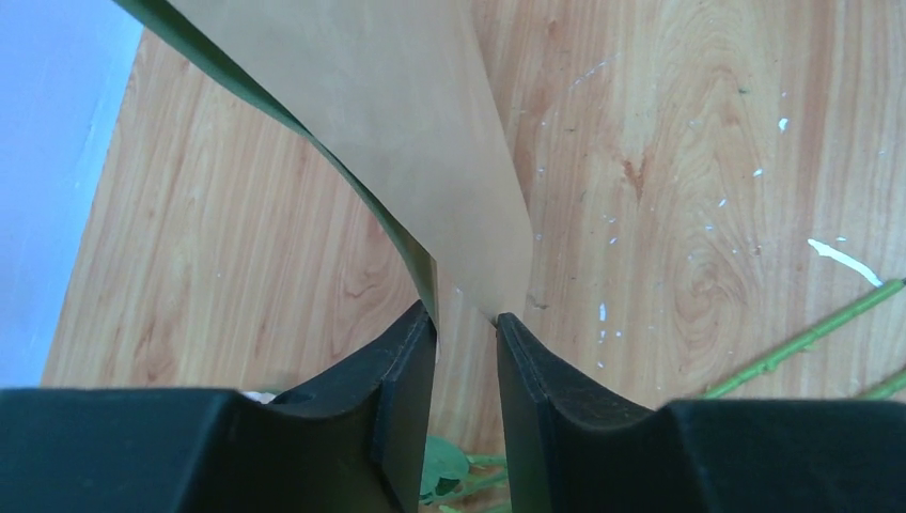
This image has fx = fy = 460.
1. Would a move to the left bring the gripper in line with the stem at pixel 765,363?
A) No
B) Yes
A
